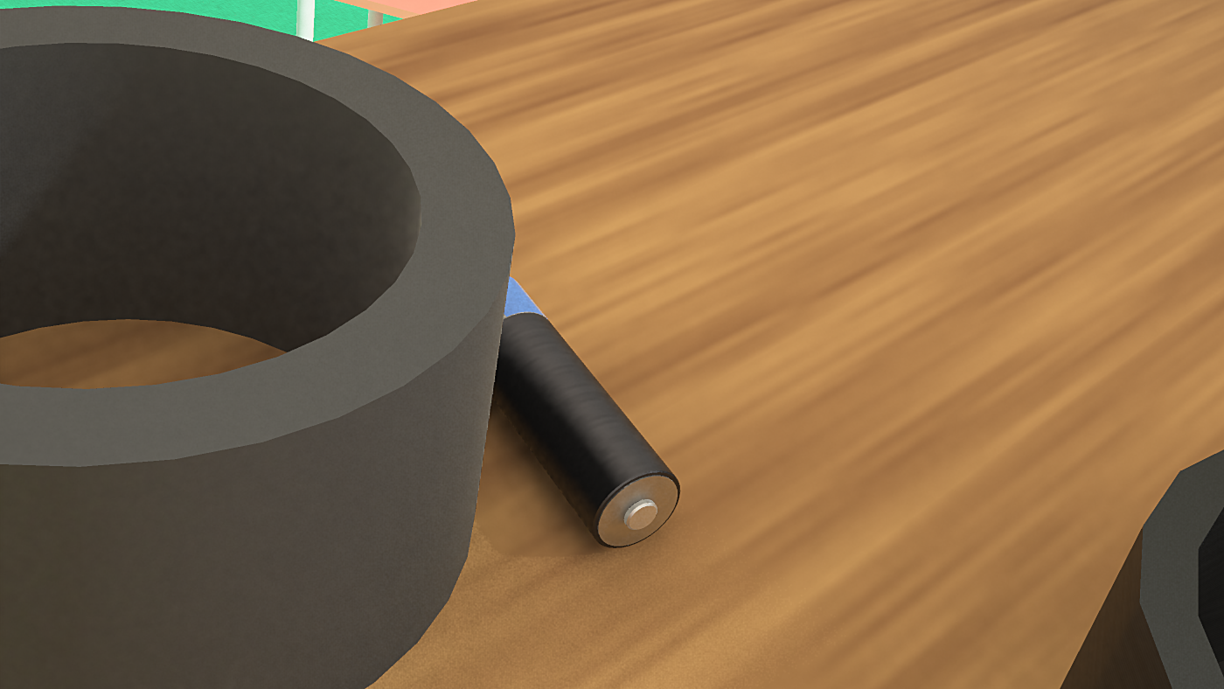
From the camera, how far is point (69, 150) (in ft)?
0.712

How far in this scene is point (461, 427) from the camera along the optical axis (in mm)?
179

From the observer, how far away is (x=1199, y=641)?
0.157 m

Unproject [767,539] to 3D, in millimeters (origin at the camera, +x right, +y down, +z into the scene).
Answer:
(23, 29, 221)

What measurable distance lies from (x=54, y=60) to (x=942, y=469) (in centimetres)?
14.7

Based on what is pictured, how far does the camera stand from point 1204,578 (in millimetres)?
189

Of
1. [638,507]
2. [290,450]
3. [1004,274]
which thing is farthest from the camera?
[1004,274]

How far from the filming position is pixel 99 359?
0.751 ft

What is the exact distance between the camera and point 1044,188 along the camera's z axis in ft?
1.060

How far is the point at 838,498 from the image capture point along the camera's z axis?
231 millimetres

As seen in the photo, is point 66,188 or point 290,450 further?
point 66,188

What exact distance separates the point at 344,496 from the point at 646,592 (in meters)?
0.060

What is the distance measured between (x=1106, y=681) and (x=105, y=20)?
159mm

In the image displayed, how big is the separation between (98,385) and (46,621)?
7.6cm

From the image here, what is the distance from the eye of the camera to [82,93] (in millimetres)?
212

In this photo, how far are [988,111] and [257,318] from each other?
189 millimetres

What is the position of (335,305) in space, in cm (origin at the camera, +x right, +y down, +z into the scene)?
(-4.2, -0.6, 22.5)

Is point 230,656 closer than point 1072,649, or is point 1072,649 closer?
point 230,656

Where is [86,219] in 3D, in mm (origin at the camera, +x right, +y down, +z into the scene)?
(-79, -19, 225)

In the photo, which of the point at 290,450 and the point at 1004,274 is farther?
the point at 1004,274

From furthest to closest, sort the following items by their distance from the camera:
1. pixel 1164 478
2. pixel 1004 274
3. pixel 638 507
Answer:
pixel 1004 274 > pixel 1164 478 > pixel 638 507

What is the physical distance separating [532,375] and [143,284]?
0.064 metres

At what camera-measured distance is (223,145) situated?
0.719 ft
